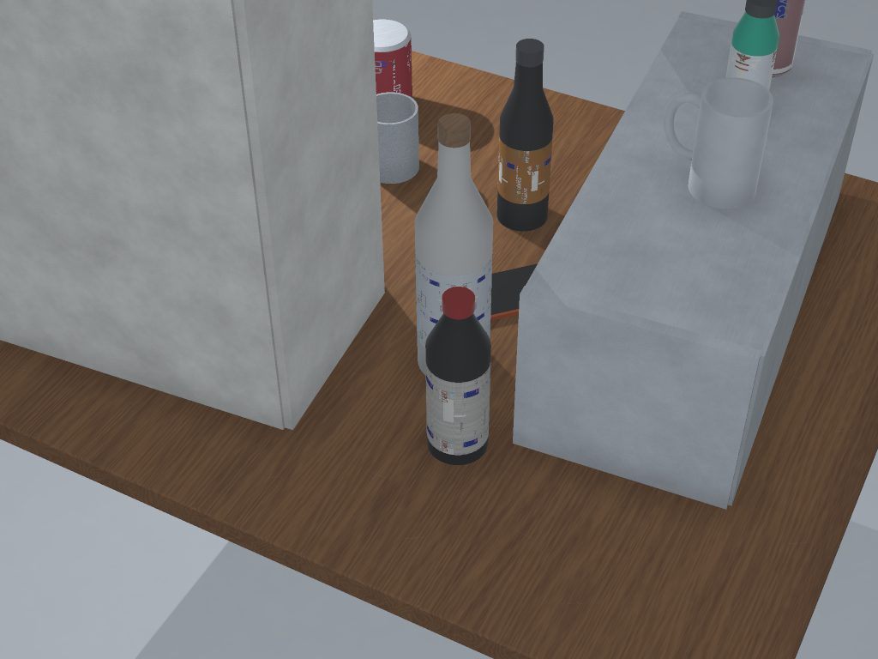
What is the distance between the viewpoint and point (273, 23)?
1.104 meters

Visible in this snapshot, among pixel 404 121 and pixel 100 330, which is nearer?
pixel 100 330

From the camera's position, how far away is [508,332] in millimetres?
1482

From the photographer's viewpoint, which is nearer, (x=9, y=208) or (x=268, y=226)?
(x=268, y=226)

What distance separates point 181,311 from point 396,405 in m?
0.240

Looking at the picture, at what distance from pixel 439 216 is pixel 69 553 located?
138.0 cm

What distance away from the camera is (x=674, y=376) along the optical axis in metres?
1.218

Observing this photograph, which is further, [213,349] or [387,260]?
[387,260]

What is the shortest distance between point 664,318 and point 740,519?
0.739 feet

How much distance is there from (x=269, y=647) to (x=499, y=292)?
3.268 feet

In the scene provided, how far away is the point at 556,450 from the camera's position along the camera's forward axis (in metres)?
1.347

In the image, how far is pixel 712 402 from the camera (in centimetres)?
122.0

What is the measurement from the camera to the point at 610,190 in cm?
134.0

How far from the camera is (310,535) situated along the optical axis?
1.283 m

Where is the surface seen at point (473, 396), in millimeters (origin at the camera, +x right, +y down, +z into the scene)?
(32, 62, 1283)

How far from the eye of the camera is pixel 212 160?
1170 millimetres

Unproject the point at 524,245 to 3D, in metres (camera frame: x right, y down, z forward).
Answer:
(0.099, -0.097, 1.588)
